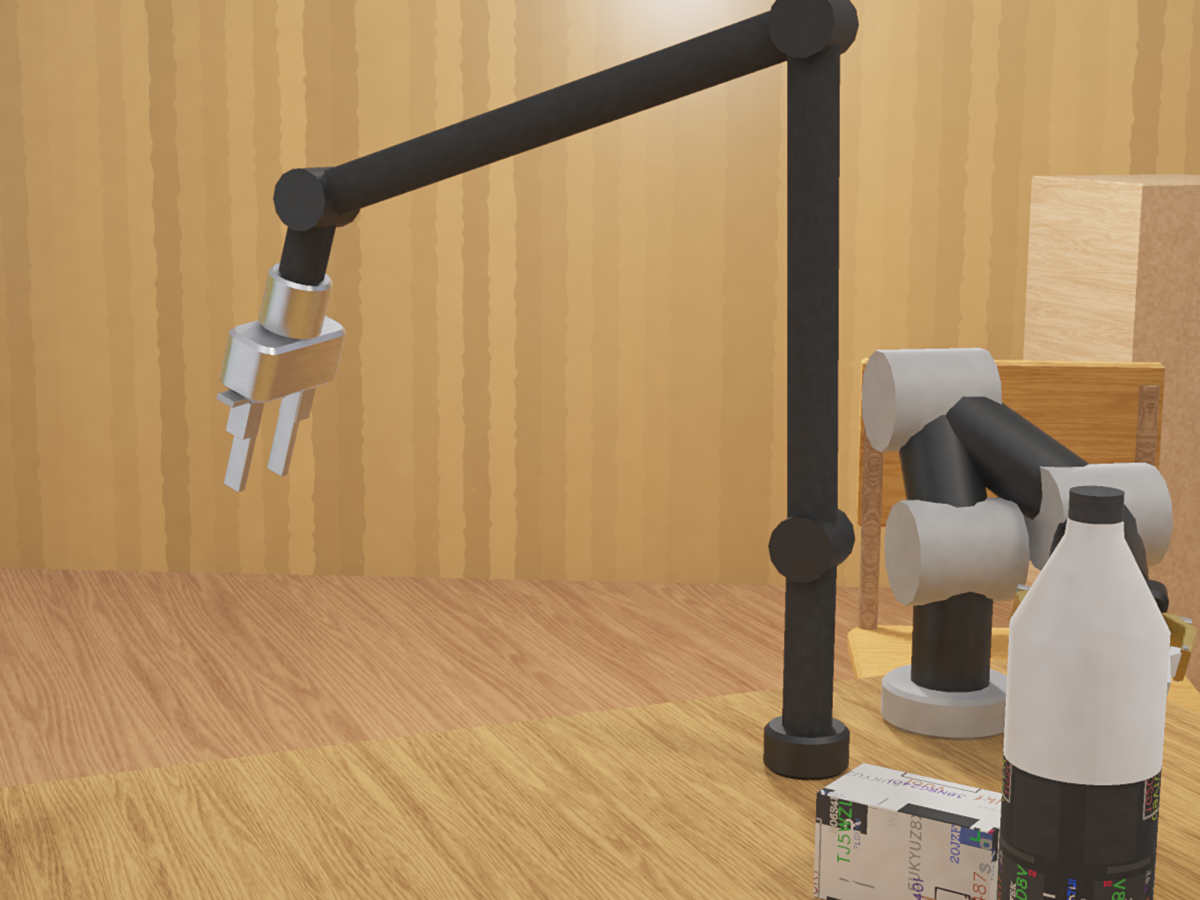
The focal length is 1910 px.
### Report the point-to-point distance between the box at (905,838) and the bottle at (1084,719). In feet, please.
0.7

### I want the one farther from the camera, the box at (905,838) or the bottle at (1084,719).
box

### Along the viewing direction, how far away is the spot at pixel (435,800), in feet?
4.7

### checking depth order, the spot at pixel (866,227) or the spot at pixel (1105,803) nearer the camera?
spot at pixel (1105,803)

### Estimate the camera's range to the spot at pixel (1026,161). In feet, please.
15.0

### 1.4 feet — is the spot at pixel (1143,710) closer than that to the camera?
no

### Please tell me the depth of the spot at pixel (938,849) as seen from the camera. In feet, please.
4.0

